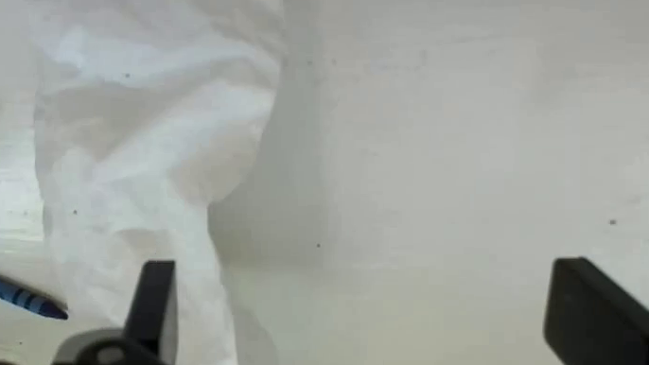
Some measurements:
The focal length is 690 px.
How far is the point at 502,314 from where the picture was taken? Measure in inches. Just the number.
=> 10.6
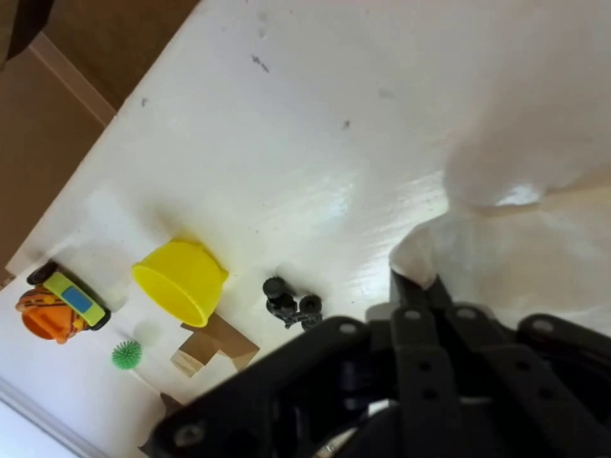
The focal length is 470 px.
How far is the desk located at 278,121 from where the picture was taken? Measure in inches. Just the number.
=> 7.4
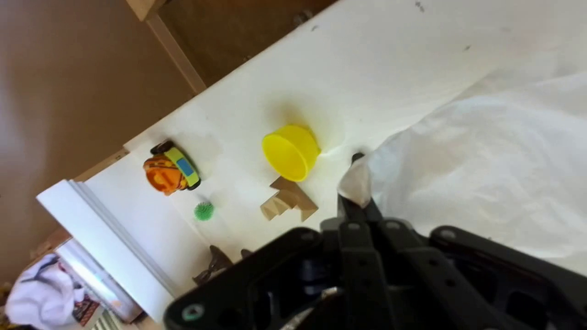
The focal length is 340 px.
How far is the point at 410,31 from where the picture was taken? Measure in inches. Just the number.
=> 8.7
